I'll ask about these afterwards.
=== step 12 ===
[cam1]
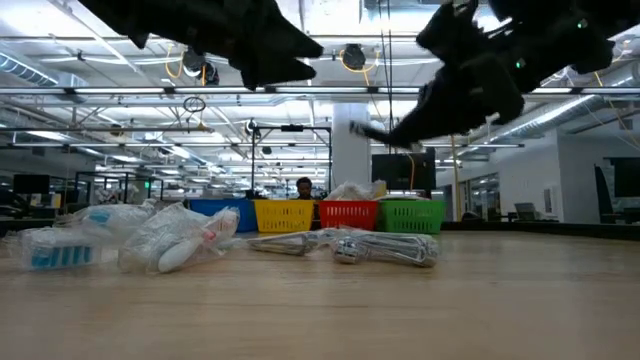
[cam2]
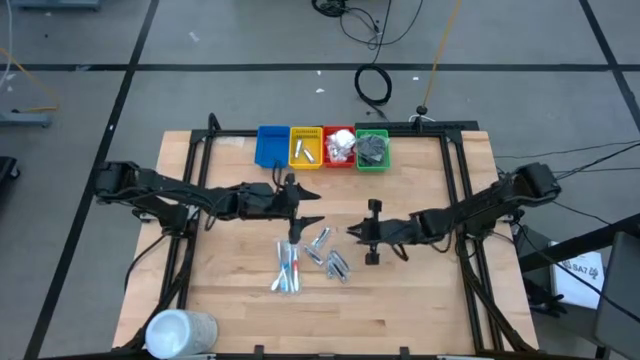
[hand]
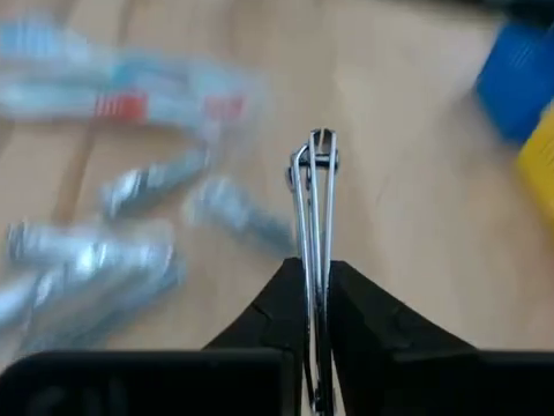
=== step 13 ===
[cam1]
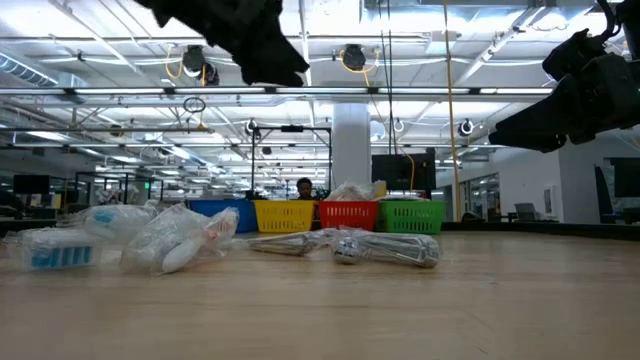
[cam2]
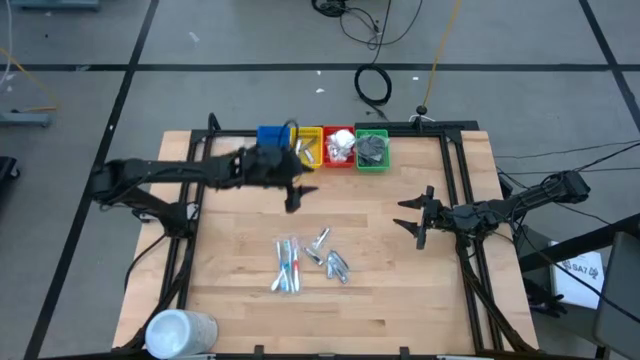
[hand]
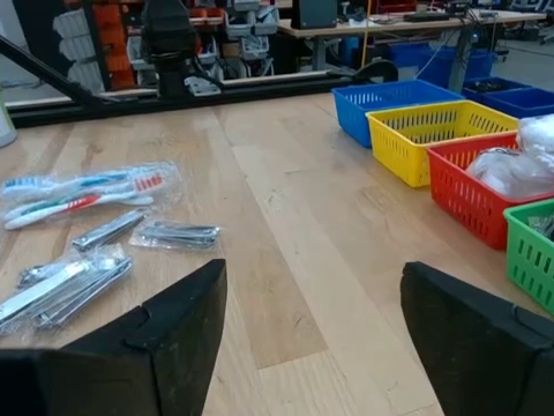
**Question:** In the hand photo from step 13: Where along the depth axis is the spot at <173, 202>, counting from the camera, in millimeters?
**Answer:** 395 mm

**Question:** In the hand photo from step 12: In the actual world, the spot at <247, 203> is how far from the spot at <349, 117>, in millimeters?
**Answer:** 139 mm

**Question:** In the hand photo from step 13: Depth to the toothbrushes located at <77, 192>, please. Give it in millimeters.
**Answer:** 381 mm

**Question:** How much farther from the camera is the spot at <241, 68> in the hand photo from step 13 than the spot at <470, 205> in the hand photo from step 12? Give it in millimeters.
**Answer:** 1904 mm

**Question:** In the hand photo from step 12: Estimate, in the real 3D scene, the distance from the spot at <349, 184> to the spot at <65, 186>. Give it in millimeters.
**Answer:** 184 mm

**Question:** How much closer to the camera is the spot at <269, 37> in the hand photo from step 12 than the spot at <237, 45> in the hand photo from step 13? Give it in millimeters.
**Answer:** 1804 mm

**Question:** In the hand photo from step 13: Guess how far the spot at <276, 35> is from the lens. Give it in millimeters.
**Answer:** 2127 mm

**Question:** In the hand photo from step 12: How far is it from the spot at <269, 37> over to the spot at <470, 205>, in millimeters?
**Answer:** 238 mm

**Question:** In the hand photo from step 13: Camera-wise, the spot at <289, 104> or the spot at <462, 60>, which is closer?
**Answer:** the spot at <289, 104>

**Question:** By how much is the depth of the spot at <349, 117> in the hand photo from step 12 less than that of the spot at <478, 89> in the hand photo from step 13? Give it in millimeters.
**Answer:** 2614 mm

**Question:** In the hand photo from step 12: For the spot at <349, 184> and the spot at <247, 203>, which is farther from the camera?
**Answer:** the spot at <349, 184>

